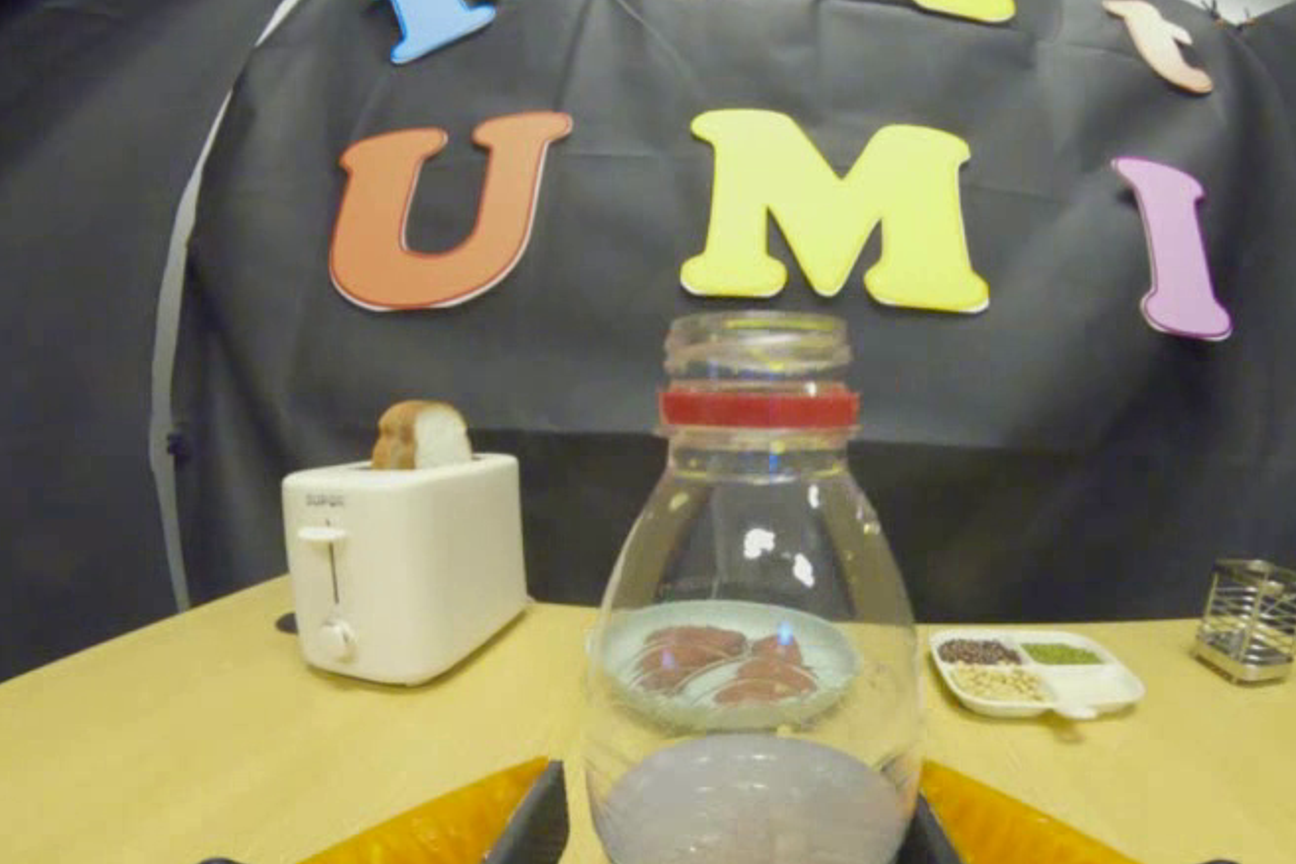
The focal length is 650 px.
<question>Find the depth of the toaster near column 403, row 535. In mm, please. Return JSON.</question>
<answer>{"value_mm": 380}</answer>
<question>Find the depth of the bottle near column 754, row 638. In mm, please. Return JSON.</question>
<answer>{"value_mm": 94}</answer>
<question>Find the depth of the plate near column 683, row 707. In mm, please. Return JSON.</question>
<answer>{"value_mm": 95}</answer>
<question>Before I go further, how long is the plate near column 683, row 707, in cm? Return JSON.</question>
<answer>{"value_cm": 4.2}</answer>
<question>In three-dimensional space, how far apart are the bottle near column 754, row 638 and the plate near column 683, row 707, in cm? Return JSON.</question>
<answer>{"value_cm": 1.6}</answer>
